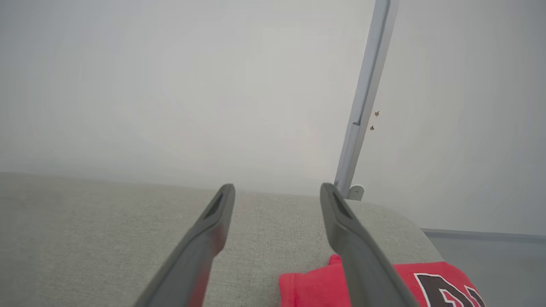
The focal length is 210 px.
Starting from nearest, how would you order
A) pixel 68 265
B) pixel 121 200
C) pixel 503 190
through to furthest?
pixel 68 265 → pixel 121 200 → pixel 503 190

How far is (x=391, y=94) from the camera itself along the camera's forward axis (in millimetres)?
520

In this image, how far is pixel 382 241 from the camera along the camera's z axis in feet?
1.154

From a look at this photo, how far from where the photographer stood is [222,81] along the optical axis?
453mm

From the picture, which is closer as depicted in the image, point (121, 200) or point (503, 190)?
point (121, 200)

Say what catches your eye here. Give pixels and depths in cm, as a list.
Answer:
- garment (311, 285): 22.8 cm
- grey metal post (362, 107): 51.7 cm

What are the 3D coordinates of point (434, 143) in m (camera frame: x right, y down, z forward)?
(0.457, -0.029, 0.588)

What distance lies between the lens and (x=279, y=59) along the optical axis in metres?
0.435

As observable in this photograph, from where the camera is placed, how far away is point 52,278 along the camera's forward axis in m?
0.238

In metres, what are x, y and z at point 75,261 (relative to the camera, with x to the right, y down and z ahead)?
(-0.256, 0.140, 0.261)

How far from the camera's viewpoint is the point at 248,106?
482 mm

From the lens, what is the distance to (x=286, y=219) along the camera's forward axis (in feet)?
1.212

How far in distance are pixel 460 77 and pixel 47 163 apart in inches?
42.46

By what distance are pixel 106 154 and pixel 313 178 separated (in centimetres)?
54.3

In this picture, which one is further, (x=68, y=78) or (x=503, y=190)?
(x=503, y=190)

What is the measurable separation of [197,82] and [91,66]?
8.69 inches

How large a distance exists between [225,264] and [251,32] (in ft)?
1.328

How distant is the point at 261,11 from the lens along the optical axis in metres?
0.391
